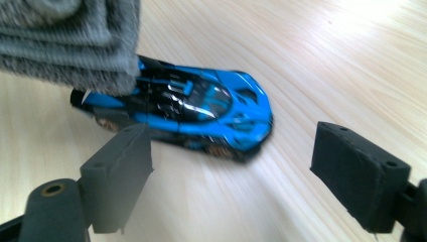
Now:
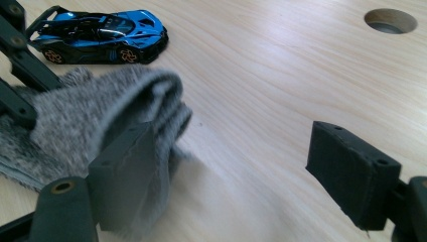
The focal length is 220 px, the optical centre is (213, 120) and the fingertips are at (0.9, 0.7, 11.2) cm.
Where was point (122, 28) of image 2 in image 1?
[213, 103]
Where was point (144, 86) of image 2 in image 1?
out of view
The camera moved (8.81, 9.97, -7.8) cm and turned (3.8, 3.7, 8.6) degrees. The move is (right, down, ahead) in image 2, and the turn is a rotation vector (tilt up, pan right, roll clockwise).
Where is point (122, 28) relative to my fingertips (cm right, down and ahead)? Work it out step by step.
In image 1: (213, 103)
Lens distortion: small
Without the rotation = (213, 103) rotated by (-3.8, -3.7, -8.6) degrees = (197, 119)
Shift in y = 119 - 28 = 91 px
Pixels from centre = 119 - 120 = -1 px
Depth = (focal length * move down - pixels from centre * move ahead) / shift = (220 * 9.97 - (-1) * (-7.8)) / 91 = (2193.4 - 7.8) / 91 = 2185.6 / 91 = 24.0 cm
Right of the camera = (x - centre x) * depth / focal length = (122 - 213) * 24.0 / 220 = -9.9 cm
Down from the camera = (y - centre y) * depth / focal length = (28 - 120) * 24.0 / 220 = -10.0 cm
From the fingertips = (right, down, depth) - fingertips = (-9.9, -10.0, 24.0) - (0.9, 0.7, 11.2) = (-10.8, -10.7, 12.8) cm
If I closed now, would that point be between the fingertips? no
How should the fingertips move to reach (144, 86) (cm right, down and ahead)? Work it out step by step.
In image 1: out of view, so can't triangulate
Estimated depth ~ 12.4 cm
Right of the camera = (x - centre x) * depth / focal length = (144 - 213) * 12.4 / 220 = -3.9 cm
Down from the camera = (y - centre y) * depth / focal length = (86 - 120) * 12.4 / 220 = -1.9 cm
From the fingertips = (right, down, depth) - fingertips = (-3.9, -1.9, 12.4) - (0.9, 0.7, 11.2) = (-4.8, -2.6, 1.2) cm
If I closed now, would that point be between the fingertips? no
